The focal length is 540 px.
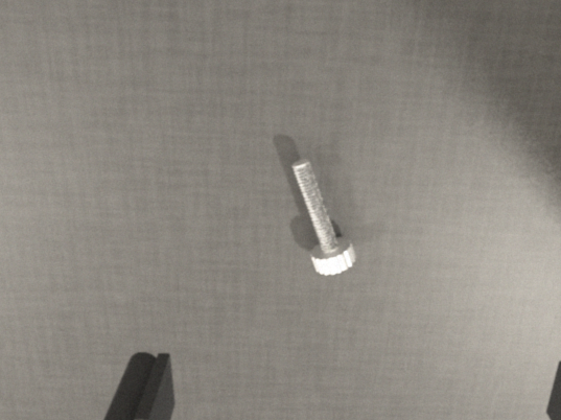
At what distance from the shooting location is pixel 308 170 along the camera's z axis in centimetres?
17.2

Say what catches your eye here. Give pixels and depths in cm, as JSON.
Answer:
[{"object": "bolt", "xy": [329, 247], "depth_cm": 18.1}]

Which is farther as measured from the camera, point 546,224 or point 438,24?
point 546,224

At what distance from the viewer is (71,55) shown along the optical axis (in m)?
0.167

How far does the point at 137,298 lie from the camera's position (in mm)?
202

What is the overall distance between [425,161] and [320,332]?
0.076 meters

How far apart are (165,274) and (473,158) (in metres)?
0.114

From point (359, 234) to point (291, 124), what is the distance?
0.046m

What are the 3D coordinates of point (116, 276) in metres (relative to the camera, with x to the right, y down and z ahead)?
(-0.060, 0.024, 0.198)

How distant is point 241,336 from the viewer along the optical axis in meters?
0.208

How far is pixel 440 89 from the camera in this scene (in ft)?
0.553

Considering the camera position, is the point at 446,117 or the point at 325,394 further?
the point at 325,394

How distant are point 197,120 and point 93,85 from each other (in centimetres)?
3.4

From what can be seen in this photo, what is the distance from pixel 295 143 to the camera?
17.7cm

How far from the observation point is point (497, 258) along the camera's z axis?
0.193 metres

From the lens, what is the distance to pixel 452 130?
0.570 ft

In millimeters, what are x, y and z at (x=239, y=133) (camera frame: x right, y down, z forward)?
(-13, -25, 176)
